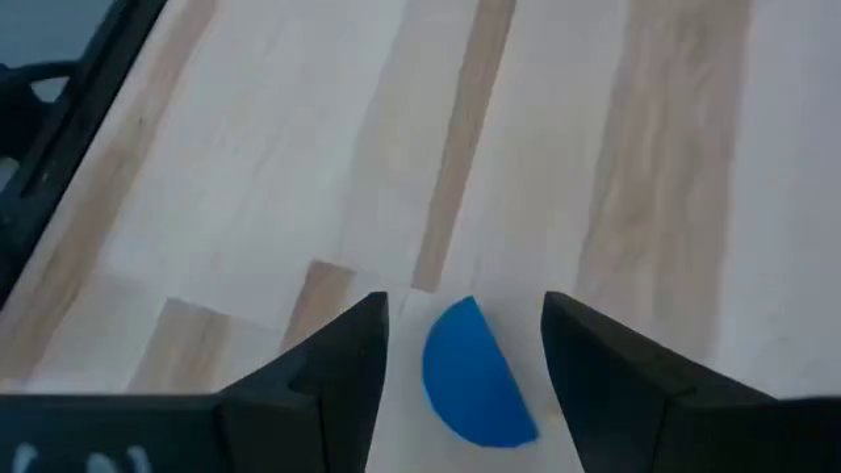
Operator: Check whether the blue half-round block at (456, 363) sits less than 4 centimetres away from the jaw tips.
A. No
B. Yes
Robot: B
